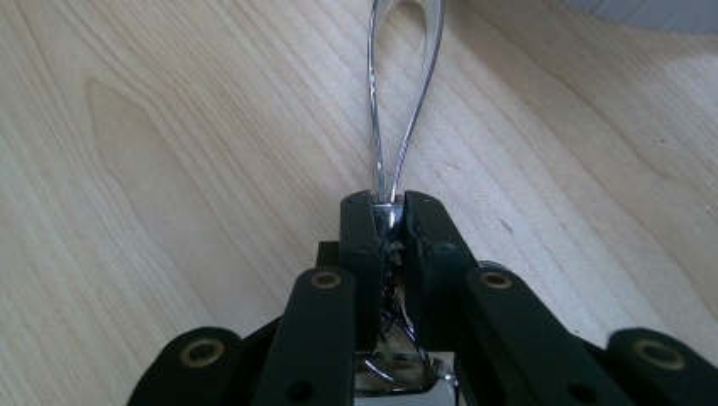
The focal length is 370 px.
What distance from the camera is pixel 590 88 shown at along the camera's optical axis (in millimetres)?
117

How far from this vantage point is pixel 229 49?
0.127 meters

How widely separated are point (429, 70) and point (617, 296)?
90 mm

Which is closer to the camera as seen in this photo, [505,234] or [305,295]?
[305,295]

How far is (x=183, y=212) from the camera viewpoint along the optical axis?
0.398ft

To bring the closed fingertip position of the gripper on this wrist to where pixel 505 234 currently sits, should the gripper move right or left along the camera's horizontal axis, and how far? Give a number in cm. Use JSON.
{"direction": "right", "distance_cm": 3.7}

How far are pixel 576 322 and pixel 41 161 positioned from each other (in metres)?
0.183

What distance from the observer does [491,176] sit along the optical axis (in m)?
0.115

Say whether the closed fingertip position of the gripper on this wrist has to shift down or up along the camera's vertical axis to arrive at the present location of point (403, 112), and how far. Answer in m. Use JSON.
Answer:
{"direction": "up", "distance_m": 0.038}

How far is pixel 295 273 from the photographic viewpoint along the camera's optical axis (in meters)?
0.116

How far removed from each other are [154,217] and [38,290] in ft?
0.150

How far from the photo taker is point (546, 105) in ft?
0.384

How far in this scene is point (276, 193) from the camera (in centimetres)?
12.0

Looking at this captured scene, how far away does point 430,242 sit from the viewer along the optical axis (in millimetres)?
75

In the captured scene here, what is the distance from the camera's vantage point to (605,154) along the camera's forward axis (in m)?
0.114

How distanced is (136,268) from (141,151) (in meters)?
0.039

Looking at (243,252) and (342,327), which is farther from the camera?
(243,252)

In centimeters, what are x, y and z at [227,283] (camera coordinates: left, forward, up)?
(4.1, 11.7, -2.5)

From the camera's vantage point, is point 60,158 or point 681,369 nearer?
point 681,369

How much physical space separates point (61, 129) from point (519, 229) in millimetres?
158

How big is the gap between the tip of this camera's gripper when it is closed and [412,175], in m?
0.020

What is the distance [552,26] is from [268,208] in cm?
11.1

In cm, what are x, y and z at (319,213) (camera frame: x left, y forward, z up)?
(1.2, 11.8, -0.3)

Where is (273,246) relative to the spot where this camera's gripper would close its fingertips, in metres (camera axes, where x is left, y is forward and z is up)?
(0.036, 0.005, -0.005)

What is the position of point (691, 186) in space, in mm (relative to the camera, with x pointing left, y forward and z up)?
(-102, 111, 5)
